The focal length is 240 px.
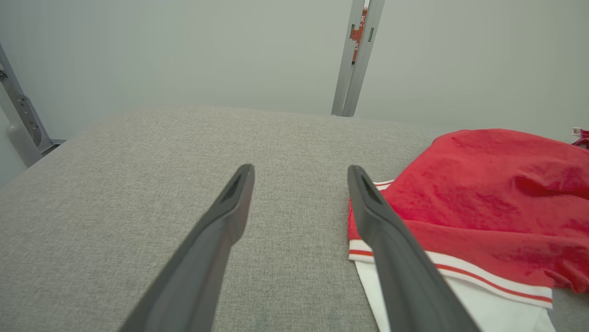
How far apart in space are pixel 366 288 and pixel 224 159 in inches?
7.95

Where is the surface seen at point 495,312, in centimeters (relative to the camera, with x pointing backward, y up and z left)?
(-17.0, -11.0, -15.0)

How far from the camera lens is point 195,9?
1.879ft

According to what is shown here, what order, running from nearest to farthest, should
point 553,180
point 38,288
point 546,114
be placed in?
point 38,288 < point 553,180 < point 546,114

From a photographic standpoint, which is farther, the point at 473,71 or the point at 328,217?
the point at 473,71

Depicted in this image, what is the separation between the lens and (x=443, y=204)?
0.758 ft

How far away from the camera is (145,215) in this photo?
0.210m

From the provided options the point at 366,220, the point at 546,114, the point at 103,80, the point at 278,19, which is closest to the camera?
the point at 366,220

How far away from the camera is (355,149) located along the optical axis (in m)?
0.331

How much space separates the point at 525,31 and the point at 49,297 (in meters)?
1.066

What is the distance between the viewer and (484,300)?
0.578 ft

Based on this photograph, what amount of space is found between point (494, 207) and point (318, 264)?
181 millimetres

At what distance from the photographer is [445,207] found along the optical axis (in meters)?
0.229

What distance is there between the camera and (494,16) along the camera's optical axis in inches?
23.62

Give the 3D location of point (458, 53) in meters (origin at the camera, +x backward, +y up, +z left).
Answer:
(-0.657, 0.326, -0.473)

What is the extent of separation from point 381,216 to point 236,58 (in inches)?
26.81

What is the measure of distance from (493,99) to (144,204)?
98.9cm

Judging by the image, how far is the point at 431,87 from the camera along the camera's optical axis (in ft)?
2.353

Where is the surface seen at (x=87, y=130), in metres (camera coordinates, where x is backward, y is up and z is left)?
(-0.341, 0.054, 0.313)

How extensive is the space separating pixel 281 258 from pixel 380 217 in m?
0.134

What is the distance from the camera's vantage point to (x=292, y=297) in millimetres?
170
